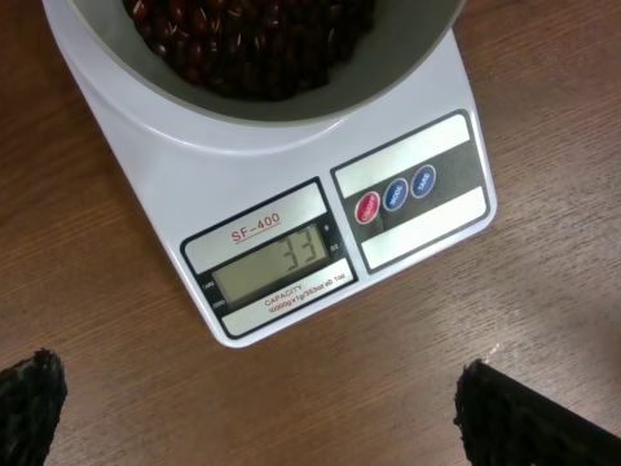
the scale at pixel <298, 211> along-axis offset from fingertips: 0.103 m
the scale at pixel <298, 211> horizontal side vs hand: right
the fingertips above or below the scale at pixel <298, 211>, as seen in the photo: below
